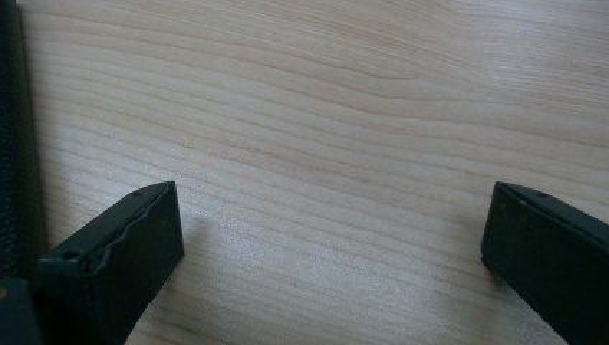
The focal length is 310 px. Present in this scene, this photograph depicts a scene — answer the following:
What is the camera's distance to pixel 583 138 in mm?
113

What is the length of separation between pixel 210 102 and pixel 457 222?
0.098 meters

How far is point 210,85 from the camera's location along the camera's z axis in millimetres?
126

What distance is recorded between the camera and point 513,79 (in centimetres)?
12.6

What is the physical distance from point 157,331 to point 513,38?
0.176 metres

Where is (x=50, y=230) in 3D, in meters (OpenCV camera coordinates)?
(-0.077, 0.018, 0.094)

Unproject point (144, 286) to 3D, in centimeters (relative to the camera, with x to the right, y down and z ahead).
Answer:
(-3.3, 2.4, 6.5)

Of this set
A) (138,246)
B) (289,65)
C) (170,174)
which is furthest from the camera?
(289,65)

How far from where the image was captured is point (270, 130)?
0.380 ft

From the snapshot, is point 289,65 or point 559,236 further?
point 289,65

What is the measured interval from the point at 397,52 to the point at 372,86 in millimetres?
23

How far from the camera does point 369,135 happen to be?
0.114 meters

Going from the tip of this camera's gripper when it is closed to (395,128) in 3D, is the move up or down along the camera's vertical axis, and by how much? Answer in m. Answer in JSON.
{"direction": "up", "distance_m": 0.023}

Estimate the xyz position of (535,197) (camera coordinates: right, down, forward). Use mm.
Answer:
(54, 6, 72)

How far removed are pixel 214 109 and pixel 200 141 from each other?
0.58 inches

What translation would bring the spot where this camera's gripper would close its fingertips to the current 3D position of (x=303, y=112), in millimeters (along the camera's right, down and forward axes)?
(-9, -29, 7)

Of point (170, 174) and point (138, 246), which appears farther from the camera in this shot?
point (170, 174)

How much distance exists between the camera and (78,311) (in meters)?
0.050

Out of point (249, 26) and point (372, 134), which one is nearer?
point (372, 134)

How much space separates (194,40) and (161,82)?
0.026 m

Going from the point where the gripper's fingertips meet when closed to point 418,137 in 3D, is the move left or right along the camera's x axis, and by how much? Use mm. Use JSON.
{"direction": "right", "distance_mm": 33}

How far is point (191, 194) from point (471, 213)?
0.092 metres

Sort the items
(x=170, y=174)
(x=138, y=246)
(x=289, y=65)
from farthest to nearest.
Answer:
(x=289, y=65)
(x=170, y=174)
(x=138, y=246)

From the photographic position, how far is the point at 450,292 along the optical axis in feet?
0.295

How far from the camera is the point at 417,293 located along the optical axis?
0.294ft

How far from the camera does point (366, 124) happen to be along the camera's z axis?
4.59 inches

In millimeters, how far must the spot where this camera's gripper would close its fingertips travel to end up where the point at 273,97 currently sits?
43
